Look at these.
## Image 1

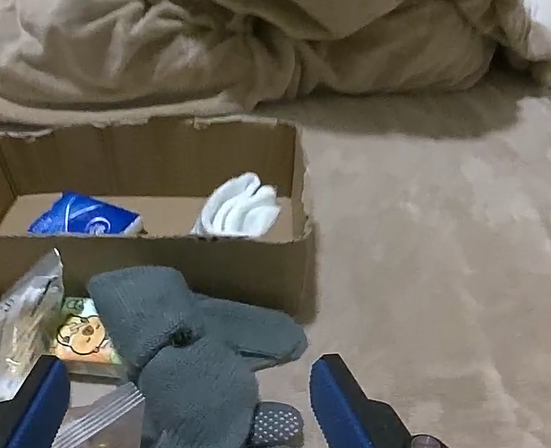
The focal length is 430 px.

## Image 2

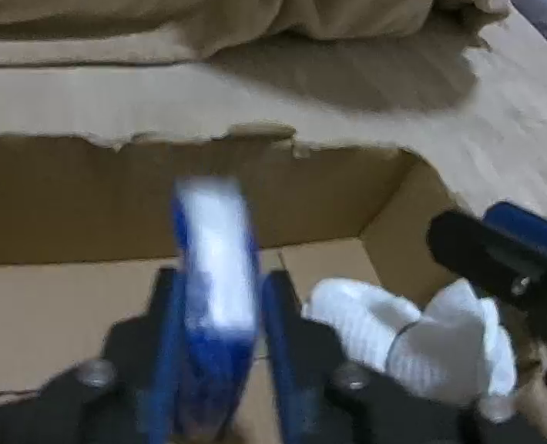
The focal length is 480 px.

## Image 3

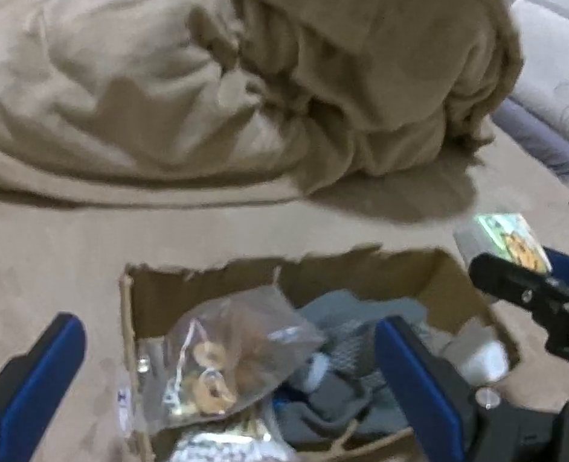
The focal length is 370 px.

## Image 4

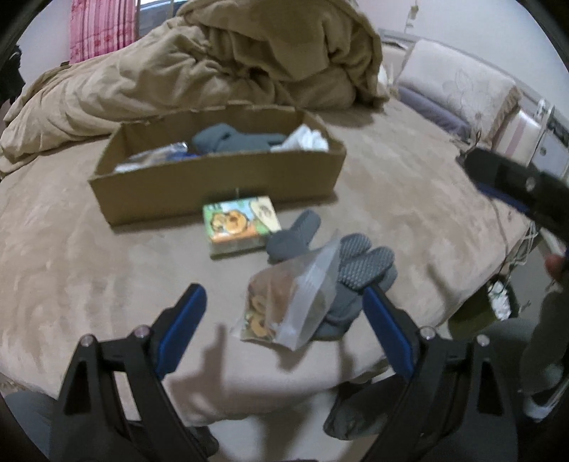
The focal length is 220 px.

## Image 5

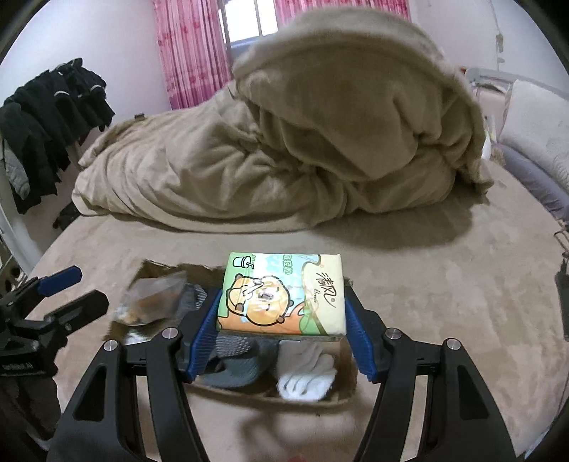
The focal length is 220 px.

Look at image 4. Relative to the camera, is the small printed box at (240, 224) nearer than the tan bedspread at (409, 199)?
yes
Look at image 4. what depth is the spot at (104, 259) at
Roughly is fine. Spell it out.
sixteen centimetres
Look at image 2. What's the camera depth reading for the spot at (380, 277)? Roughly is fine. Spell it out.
twenty-five centimetres
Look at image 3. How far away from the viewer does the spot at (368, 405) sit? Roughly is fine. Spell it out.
twenty-one centimetres
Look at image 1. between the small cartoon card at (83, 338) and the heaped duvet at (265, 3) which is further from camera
the heaped duvet
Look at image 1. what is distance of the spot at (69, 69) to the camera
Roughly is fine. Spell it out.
forty-three centimetres
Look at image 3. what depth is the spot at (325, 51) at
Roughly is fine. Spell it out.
thirty-five centimetres
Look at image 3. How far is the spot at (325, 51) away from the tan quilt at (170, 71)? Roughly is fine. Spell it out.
sixteen centimetres
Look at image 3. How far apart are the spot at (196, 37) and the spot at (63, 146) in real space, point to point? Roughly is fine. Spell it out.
sixteen centimetres
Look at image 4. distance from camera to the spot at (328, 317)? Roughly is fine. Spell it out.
fifteen centimetres
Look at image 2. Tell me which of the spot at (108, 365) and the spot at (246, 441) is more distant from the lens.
the spot at (246, 441)
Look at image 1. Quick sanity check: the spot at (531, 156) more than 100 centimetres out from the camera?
no
